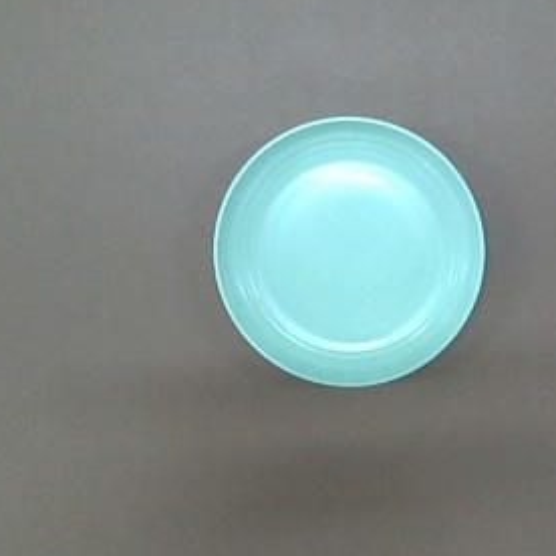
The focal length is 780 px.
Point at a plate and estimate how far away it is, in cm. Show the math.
Position in the image: (349, 242)
Opposite edges: (214, 251), (484, 251)
Apparent size = 484 − 214 = 270 px
Actual size ≈ 19.7 cm
Depth = focal length × actual size ÷ apparent size = 780 × 19.7 ÷ 270 = 56.9 cm
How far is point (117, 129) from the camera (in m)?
0.579
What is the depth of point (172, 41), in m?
0.569
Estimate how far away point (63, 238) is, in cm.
59.2
